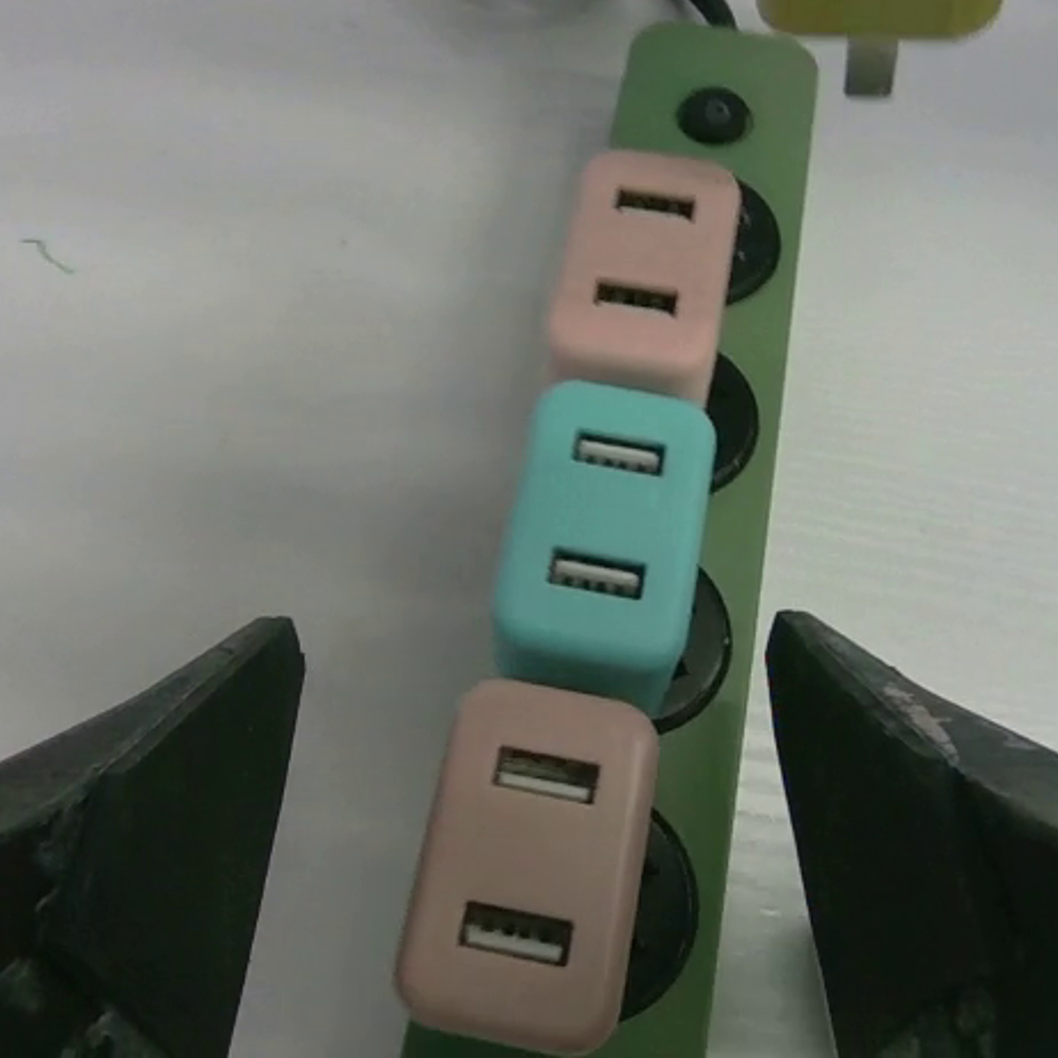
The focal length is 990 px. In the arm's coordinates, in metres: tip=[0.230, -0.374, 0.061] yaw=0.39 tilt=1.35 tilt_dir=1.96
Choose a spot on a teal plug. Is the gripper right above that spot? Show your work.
Teal plug: pixel (608, 518)
Going straight down, the gripper lands at: (534, 634)
Offset right in the image: about 0.011 m
Offset up in the image: about 0.006 m
Image right, in the arm's axes = (cos(yaw), sin(yaw)) = (cos(0.39), sin(0.39)) = (0.925, 0.380)
Image up, in the arm's axes = (-sin(yaw), cos(yaw)) = (-0.380, 0.925)
Move = offset right * image right + offset up * image up = 0.011 * (0.925, 0.380) + 0.006 * (-0.380, 0.925) = (0.008, 0.010) m
New position = tip + move = (0.230, -0.374) + (0.008, 0.010) = (0.238, -0.364) m
Length of the move = sqrt(0.008^2 + 0.010^2) = 0.013 m
Lined up (within 0.02 m)? 0.013 < 0.02, so yes
